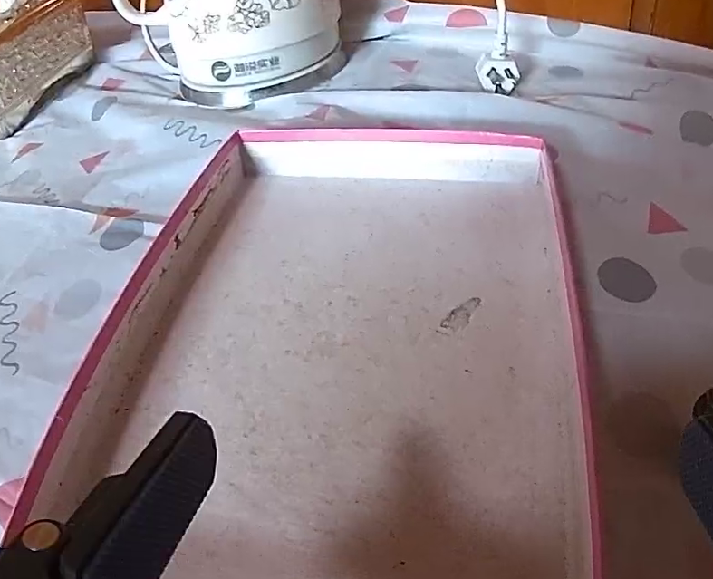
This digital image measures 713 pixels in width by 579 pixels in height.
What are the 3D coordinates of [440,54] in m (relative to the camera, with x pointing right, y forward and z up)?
(0.072, 0.468, 0.212)

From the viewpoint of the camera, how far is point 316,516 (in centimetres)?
18.5

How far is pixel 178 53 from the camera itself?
427mm

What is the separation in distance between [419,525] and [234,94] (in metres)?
0.369

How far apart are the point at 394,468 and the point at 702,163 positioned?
0.983ft

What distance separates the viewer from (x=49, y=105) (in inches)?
19.51

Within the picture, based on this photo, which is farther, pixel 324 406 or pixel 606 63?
pixel 606 63

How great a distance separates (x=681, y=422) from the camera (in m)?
0.193

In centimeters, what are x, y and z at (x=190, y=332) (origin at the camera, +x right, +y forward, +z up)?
(-7.8, 25.3, -2.1)

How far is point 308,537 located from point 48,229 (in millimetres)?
276

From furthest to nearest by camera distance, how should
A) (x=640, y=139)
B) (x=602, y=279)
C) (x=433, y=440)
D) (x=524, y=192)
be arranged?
1. (x=640, y=139)
2. (x=524, y=192)
3. (x=602, y=279)
4. (x=433, y=440)

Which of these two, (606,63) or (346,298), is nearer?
(346,298)

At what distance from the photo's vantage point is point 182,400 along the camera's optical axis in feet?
0.741

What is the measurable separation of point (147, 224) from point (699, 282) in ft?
1.041

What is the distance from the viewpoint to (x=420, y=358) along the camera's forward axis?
9.06 inches

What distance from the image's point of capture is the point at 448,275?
26.4 centimetres

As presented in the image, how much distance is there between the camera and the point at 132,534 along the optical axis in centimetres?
7.8

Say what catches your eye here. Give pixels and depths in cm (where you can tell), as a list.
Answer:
- shallow pink tray (576, 290)
- silver tissue box (10, 63): 44.3 cm
- white electric kettle (255, 1): 37.5 cm
